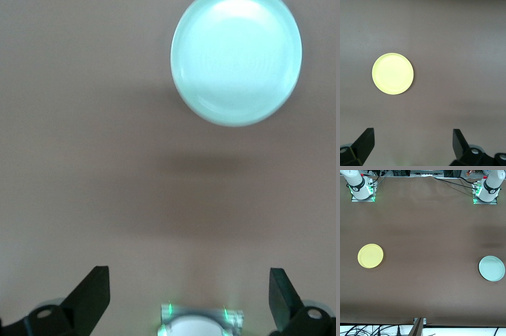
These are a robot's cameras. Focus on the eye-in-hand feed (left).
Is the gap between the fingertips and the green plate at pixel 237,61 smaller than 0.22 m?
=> no
